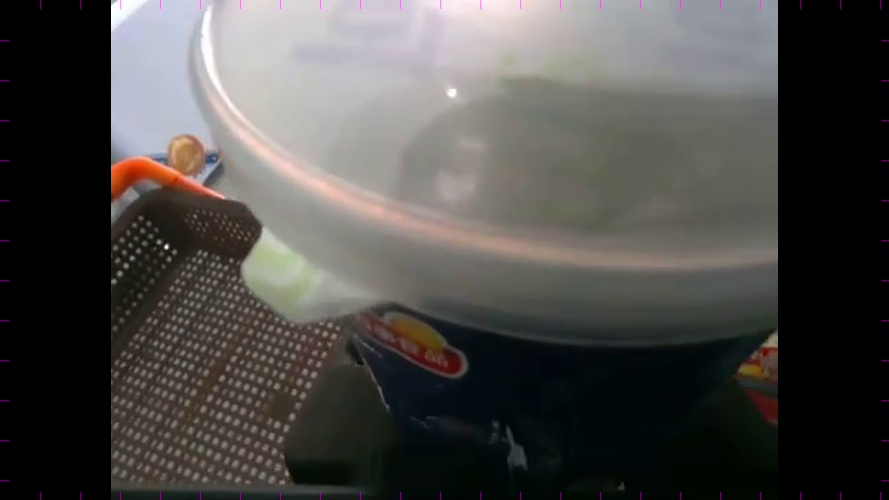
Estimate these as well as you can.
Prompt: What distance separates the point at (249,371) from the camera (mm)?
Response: 473

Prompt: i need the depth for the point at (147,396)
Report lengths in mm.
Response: 480

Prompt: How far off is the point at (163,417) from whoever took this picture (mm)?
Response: 463

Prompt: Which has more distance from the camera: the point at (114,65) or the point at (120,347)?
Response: point at (114,65)

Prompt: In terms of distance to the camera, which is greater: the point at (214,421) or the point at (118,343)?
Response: point at (118,343)

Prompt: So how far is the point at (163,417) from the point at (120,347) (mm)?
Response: 110

